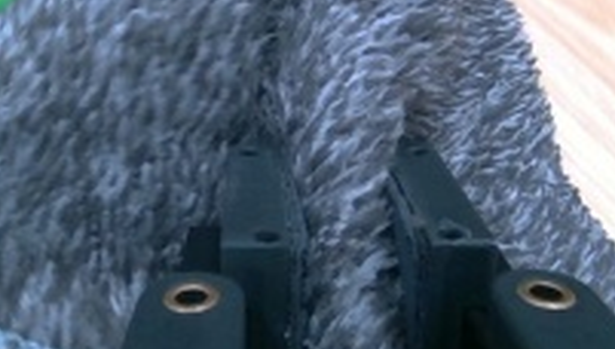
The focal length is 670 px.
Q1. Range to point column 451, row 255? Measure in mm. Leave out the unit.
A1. 75

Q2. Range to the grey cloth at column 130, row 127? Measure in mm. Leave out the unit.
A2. 94

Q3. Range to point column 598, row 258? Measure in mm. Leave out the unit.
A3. 119

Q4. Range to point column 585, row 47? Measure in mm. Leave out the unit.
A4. 268

